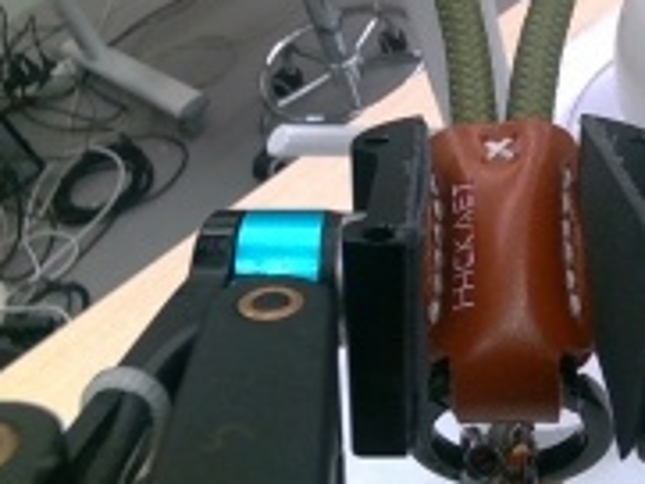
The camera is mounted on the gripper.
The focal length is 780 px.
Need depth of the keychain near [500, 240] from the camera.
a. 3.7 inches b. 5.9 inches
a
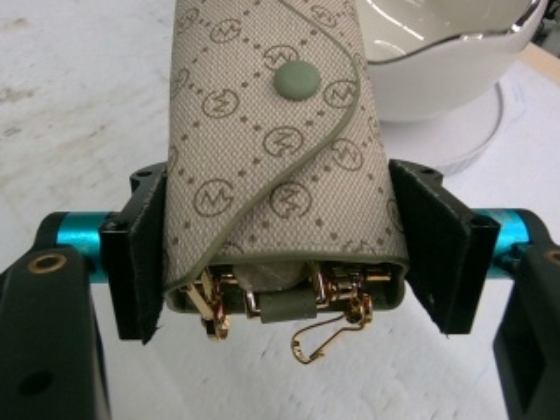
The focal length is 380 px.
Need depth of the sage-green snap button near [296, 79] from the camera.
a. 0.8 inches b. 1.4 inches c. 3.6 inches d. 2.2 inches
c
